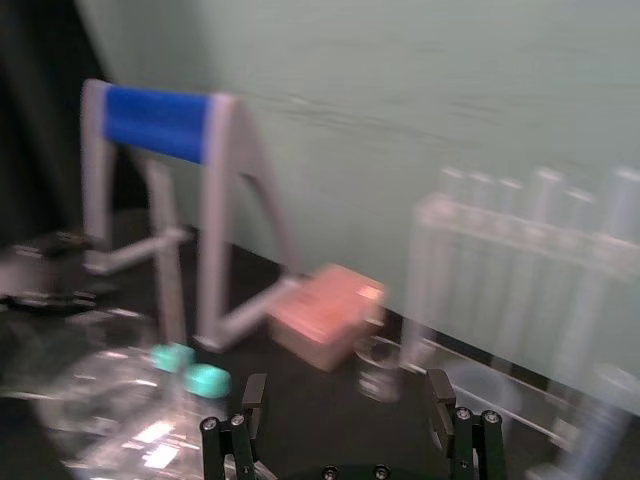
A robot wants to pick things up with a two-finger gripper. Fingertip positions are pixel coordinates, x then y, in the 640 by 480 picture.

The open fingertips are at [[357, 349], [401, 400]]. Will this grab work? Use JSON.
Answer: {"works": true}

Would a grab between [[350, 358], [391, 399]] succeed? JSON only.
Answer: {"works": true}

